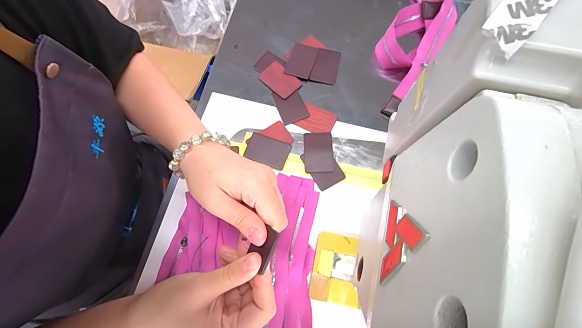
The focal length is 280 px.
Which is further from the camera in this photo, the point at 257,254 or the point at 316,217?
the point at 316,217

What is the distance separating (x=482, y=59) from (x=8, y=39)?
10.38 inches

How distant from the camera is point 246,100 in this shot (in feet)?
1.229

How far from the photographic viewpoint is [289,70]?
1.256 ft

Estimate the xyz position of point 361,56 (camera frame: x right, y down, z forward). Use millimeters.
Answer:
(97, -150, 394)

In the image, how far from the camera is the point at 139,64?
0.329m

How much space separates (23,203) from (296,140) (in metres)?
0.255

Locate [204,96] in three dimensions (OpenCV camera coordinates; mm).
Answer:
(-119, -93, 391)

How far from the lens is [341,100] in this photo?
1.232ft

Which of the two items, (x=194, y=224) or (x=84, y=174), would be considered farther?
(x=194, y=224)

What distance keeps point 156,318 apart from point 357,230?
0.211 metres

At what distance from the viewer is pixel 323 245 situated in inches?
12.40

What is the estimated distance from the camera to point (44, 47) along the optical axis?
194 mm

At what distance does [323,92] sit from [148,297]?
0.300m

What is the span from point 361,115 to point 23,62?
0.323 metres

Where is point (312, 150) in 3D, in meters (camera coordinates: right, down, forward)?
(0.026, -0.017, 0.354)

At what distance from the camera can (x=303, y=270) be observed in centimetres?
30.5

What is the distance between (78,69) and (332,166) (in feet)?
0.864

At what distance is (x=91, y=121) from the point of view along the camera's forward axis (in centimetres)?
24.8

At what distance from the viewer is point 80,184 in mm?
227

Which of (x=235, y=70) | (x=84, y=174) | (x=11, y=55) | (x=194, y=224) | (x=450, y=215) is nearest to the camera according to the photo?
(x=450, y=215)

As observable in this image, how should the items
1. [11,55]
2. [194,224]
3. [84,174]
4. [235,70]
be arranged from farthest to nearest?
[235,70] > [194,224] > [84,174] > [11,55]

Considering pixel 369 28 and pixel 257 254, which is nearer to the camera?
pixel 257 254
